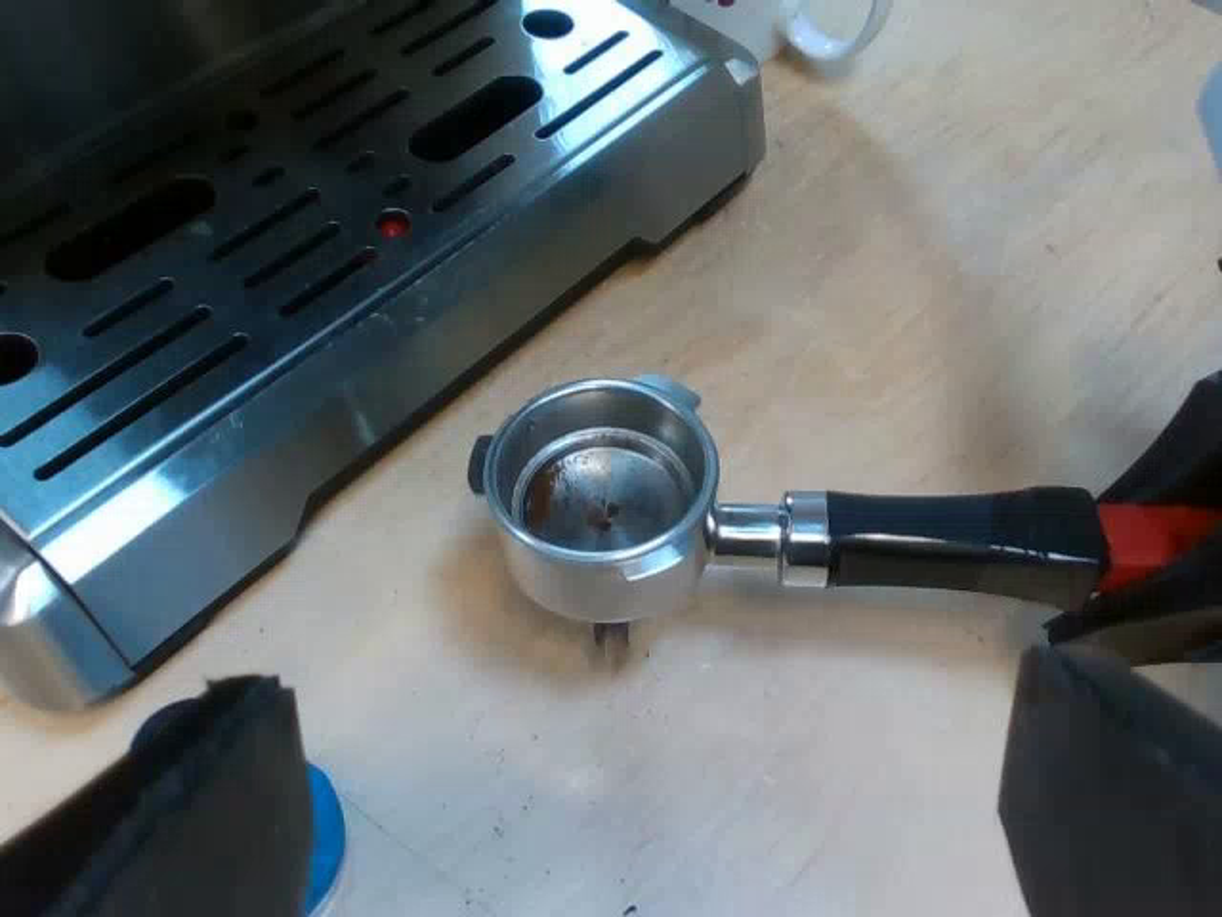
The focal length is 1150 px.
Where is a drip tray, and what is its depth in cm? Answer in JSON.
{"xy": [249, 287], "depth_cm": 34.3}
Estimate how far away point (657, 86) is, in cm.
40.7
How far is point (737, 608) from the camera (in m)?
0.357
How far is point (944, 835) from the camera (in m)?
0.321
